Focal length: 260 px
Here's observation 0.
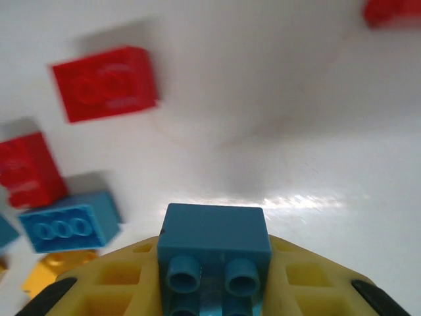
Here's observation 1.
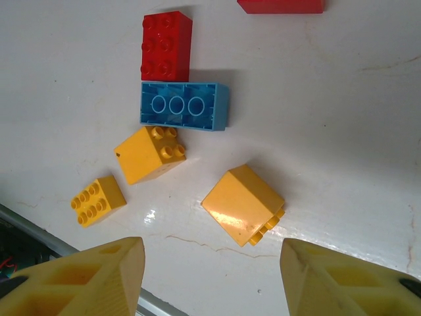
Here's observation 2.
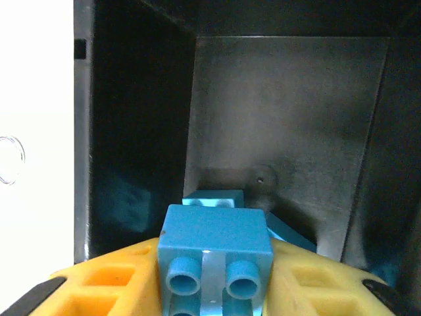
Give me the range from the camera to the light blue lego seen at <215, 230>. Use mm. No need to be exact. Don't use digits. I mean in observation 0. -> Seventy-six millimetres
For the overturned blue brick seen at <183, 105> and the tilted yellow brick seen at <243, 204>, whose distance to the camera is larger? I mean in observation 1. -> The overturned blue brick
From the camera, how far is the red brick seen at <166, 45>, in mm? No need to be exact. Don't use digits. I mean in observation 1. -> One hundred eighty-three millimetres
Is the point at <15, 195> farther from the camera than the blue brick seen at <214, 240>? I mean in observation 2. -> Yes
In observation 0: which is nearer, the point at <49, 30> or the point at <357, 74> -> The point at <357, 74>
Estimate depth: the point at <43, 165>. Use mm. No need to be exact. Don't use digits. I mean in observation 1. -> Three hundred two millimetres
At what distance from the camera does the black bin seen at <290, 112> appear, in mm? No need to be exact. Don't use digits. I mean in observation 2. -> One hundred thirty-eight millimetres
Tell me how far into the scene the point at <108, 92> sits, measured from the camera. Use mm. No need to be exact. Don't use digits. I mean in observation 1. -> Two hundred forty-two millimetres
